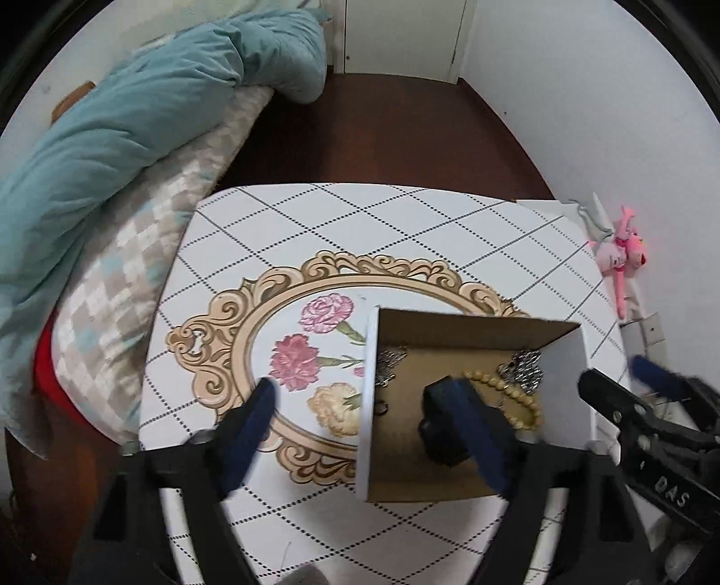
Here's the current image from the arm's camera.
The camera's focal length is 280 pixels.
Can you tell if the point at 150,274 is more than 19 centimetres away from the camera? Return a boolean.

true

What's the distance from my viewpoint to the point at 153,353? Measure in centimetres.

21.7 centimetres

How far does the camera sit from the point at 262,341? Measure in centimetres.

23.3 centimetres

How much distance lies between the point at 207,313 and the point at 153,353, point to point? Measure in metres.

0.075 metres

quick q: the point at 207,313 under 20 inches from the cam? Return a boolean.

true

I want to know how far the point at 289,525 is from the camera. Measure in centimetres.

16.7 centimetres

